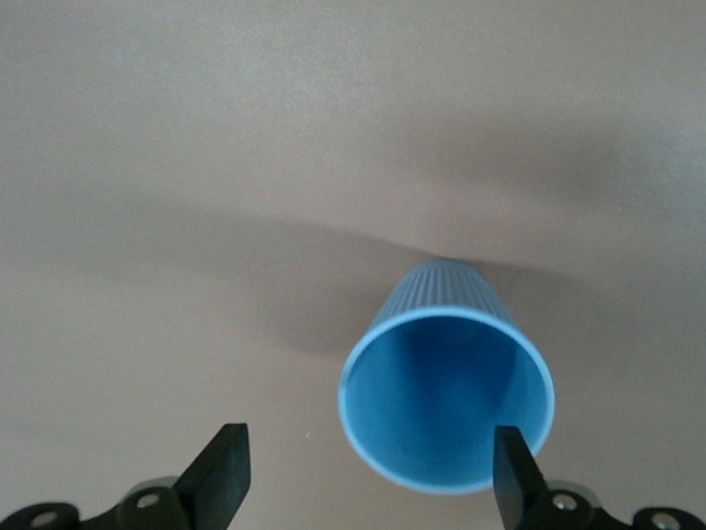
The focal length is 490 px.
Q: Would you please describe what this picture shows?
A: A blue cup with a ribbed outside stands on a plain greyish-beige surface, with two black gripper fingers reaching in from the bottom of the view.
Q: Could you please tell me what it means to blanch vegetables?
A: Boiling them briefly, then cooling them quickly
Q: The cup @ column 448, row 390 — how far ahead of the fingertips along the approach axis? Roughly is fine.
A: 4 inches
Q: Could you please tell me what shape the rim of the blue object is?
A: Its rim is round.
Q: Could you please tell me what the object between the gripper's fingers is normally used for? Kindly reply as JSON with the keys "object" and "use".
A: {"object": "cup", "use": "holding drinks"}
